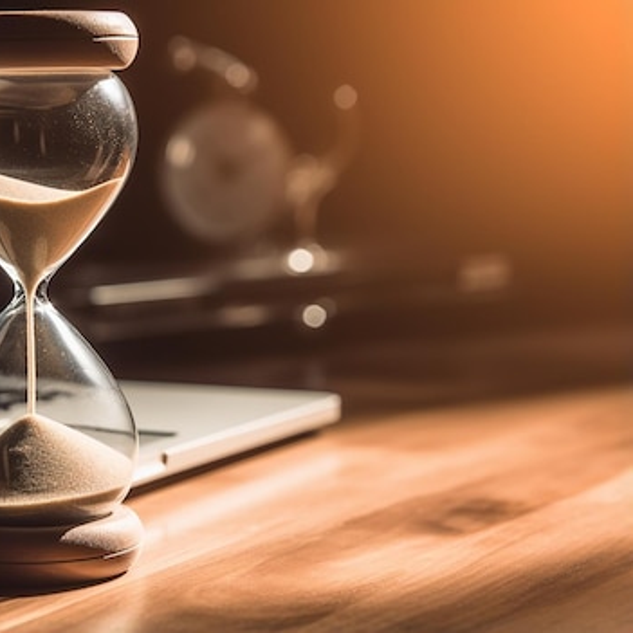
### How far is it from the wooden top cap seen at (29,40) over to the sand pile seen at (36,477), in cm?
Close to 12.4 cm.

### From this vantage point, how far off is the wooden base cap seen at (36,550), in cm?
It's roughly 70.6 cm from the lens.

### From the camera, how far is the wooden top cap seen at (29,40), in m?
Looks like 0.691 m.

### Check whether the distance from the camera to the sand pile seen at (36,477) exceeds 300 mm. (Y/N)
Y

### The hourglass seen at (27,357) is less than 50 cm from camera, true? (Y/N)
N

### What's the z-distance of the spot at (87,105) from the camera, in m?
0.703 m, roughly.

